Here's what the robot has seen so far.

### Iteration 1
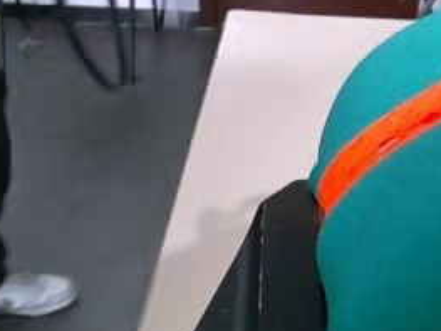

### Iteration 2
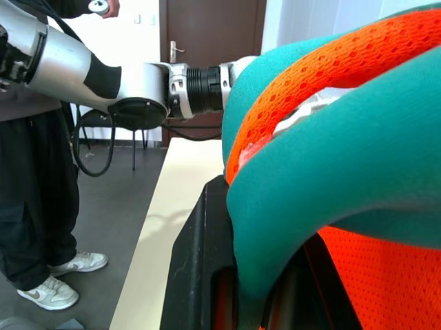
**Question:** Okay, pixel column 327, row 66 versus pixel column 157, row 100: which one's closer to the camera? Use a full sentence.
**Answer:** Of pixel column 327, row 66 and pixel column 157, row 100, nearest the camera position is pixel column 327, row 66.

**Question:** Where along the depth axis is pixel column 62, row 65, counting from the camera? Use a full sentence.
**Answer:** The distance from the camera to pixel column 62, row 65 is 10.2in.

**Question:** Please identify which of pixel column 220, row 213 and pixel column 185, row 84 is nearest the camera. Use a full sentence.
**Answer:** Between pixel column 220, row 213 and pixel column 185, row 84, the one more in the foreground is pixel column 220, row 213.

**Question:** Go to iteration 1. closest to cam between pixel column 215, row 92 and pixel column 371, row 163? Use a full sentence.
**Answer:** Out of pixel column 215, row 92 and pixel column 371, row 163, closest to the camera is pixel column 371, row 163.

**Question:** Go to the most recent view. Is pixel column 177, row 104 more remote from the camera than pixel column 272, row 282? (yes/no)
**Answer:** Yes.

